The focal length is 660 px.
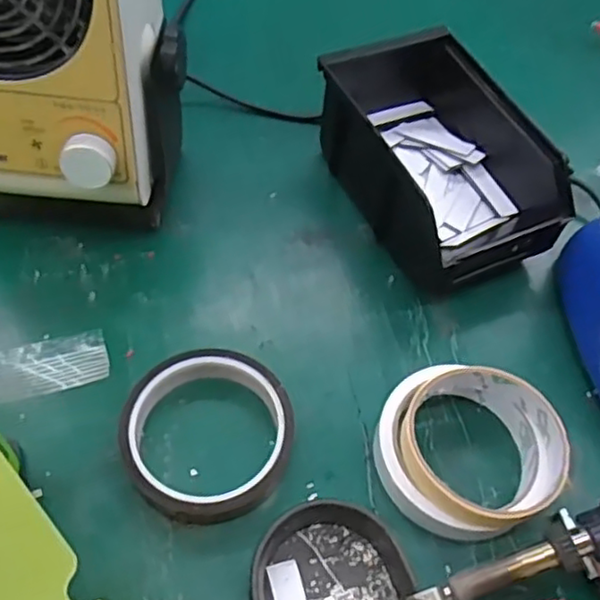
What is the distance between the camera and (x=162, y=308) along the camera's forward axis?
416 millimetres

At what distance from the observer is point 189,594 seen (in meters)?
0.326

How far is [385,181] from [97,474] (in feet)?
0.804

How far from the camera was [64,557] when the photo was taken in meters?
0.197

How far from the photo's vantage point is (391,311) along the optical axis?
427mm

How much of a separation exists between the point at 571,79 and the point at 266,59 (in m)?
0.259

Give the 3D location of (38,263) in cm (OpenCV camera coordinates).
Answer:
(-17.0, -2.4, 42.9)

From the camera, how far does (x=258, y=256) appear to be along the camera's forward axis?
44.2 cm

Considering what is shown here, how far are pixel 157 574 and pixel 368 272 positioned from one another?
0.738 ft

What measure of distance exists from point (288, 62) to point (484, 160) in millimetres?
201

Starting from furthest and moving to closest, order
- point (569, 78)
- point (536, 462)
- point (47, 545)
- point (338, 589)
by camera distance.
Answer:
1. point (569, 78)
2. point (536, 462)
3. point (338, 589)
4. point (47, 545)

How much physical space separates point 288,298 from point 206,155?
0.430 feet

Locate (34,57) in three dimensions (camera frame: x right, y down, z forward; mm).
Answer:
(-138, -126, 342)

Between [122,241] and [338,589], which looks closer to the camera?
[338,589]

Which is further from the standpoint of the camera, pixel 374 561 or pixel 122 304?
pixel 122 304

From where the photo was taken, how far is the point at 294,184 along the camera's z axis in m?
0.480

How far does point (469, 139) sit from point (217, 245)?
199mm

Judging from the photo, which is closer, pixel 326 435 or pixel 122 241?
pixel 326 435

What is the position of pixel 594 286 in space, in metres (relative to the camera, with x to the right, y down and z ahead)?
(0.177, -0.008, 0.397)

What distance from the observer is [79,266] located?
0.429 m

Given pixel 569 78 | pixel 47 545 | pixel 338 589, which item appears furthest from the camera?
pixel 569 78

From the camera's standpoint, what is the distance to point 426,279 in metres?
0.420

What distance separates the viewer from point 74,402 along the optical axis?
1.248 ft
